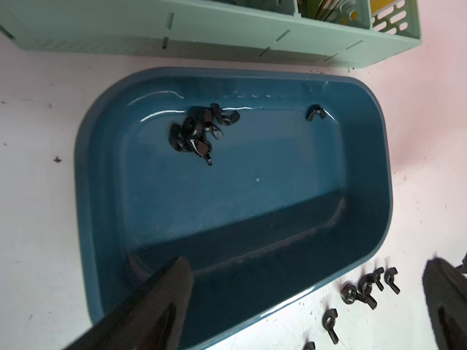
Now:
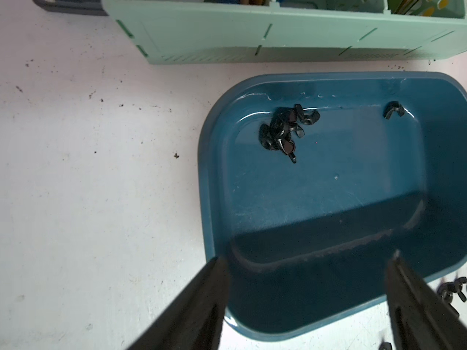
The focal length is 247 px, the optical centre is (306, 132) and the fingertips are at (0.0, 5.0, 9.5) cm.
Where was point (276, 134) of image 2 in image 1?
[188, 135]
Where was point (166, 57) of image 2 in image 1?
[42, 42]
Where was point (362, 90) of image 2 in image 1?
[284, 92]
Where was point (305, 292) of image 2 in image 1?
[218, 302]
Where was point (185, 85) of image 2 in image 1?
[72, 76]
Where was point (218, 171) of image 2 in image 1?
[114, 176]
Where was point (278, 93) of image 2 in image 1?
[191, 91]
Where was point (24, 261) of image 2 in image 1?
out of view
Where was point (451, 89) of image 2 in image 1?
[363, 94]
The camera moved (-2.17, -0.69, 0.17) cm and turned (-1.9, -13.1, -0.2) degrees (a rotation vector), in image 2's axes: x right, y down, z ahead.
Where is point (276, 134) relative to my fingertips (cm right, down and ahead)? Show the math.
Same point in image 1: (188, 135)
Lens distortion: small
With the camera's turn undone = (188, 135) rotated by (1.9, 13.1, 0.2) degrees = (252, 127)
Shift in x = 252 − 276 = -24 px
Pixels from centre = 252 − 306 = -54 px
Depth = (focal length × move right − pixels from centre × move ahead) / shift = (247 × (-2.17) − (-54) × 0.17) / (-24) = (-535.99 − (-9.18)) / (-24) = -526.81 / (-24) = 22.0 cm
Right of the camera = (x − centre x) × depth / focal length = (276 − 306) × 22.0 / 247 = -2.7 cm
Down from the camera = (y − centre y) × depth / focal length = (134 − 132) × 22.0 / 247 = 0.2 cm
From the fingertips = (right, down, depth) − fingertips = (-2.7, 0.2, 22.0) − (0.0, 5.0, 9.5) = (-2.7, -4.8, 12.5) cm
Between the fingers? no
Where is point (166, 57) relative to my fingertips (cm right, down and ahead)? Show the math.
Same point in image 1: (42, 42)
Lens distortion: small
With the camera's turn undone = (42, 42) rotated by (1.9, 13.1, 0.2) degrees = (139, 49)
Shift in x = 139 − 166 = -27 px
Pixels from centre = 139 − 306 = -167 px
Depth = (focal length × move right − pixels from centre × move ahead) / shift = (247 × (-2.17) − (-167) × 0.17) / (-27) = (-535.99 − (-28.39)) / (-27) = -507.6 / (-27) = 18.8 cm
Right of the camera ≈ -10.7 cm
Down from the camera ≈ -5.4 cm
From the fingertips = (right, down, depth) − fingertips = (-10.7, -5.4, 18.8) − (0.0, 5.0, 9.5) = (-10.7, -10.4, 9.3) cm
Between the fingers? no
